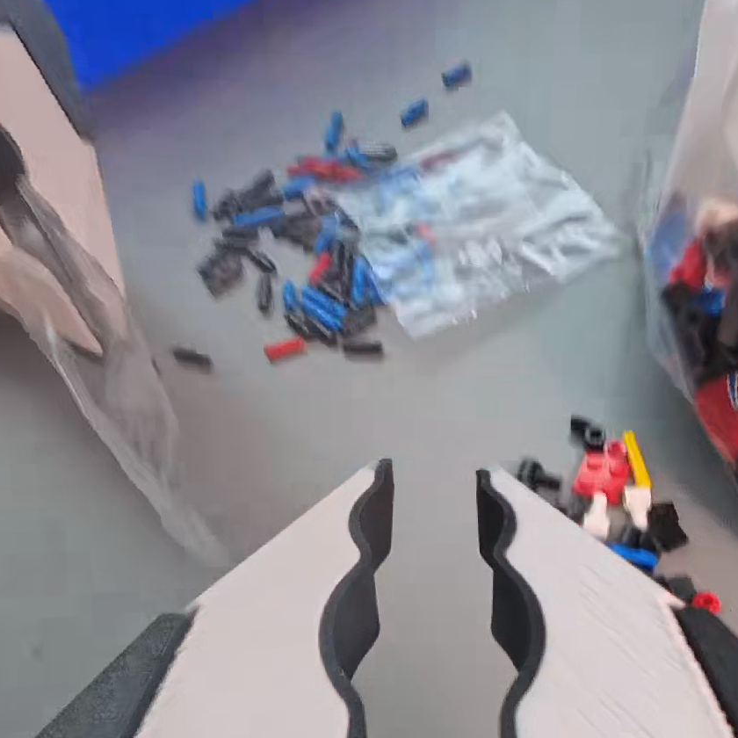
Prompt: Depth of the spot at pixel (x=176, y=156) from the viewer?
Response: Around 15.8 inches.

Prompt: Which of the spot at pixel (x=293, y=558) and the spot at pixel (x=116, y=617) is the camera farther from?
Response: The spot at pixel (x=116, y=617).

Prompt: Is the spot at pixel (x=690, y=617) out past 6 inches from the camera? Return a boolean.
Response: False

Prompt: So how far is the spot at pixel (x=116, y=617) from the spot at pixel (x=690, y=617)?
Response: Around 8.1 inches.

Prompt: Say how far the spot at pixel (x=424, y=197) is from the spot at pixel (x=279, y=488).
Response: Around 6.0 inches.

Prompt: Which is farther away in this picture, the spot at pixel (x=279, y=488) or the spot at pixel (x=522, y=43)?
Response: The spot at pixel (x=522, y=43).

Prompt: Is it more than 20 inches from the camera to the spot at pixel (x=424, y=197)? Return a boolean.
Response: False

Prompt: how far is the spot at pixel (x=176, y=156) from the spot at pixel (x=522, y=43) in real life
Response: Around 7.4 inches.

